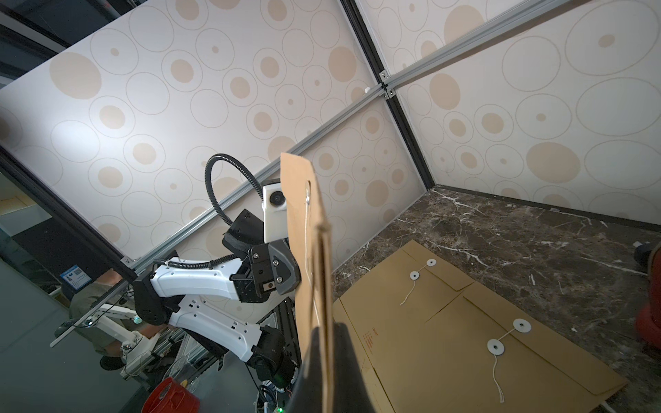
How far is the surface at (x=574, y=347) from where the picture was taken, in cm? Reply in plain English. The depth of the surface at (x=574, y=347) is 35.6 centimeters.
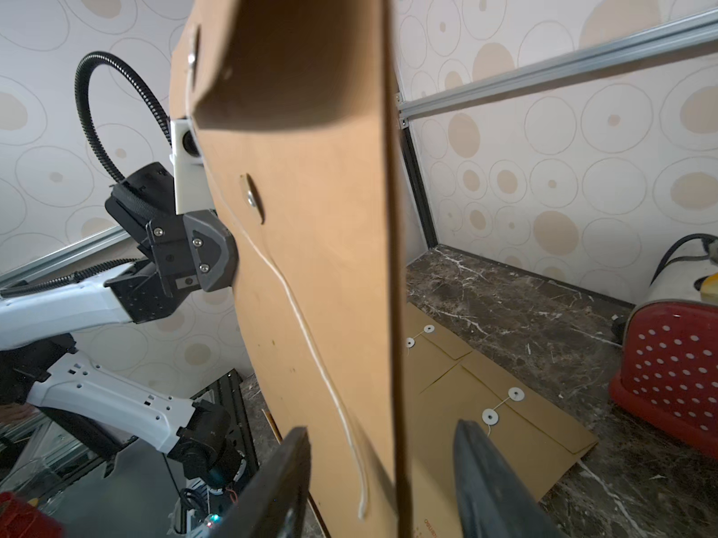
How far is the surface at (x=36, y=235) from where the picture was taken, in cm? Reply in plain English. The depth of the surface at (x=36, y=235) is 63.1 centimeters.
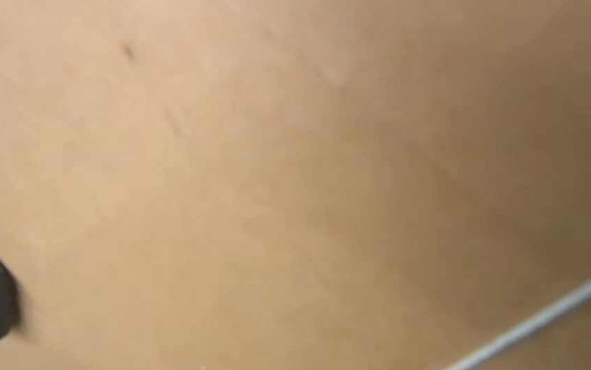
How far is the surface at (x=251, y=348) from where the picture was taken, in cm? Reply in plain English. The depth of the surface at (x=251, y=348) is 7.4 centimeters.
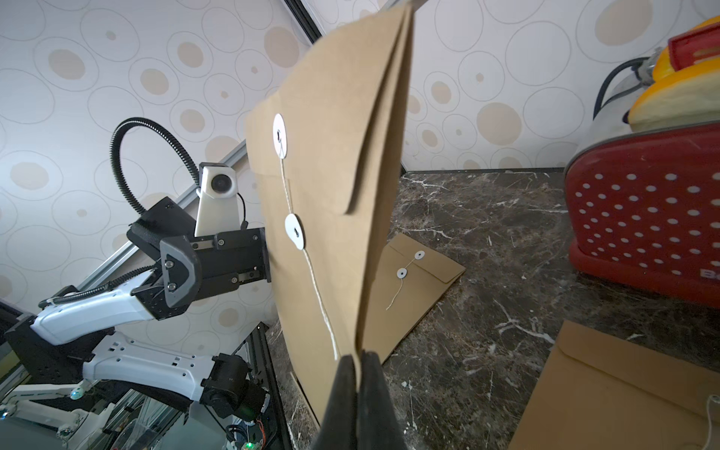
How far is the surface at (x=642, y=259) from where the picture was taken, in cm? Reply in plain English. The depth of the surface at (x=642, y=259) is 28.1 centimeters.
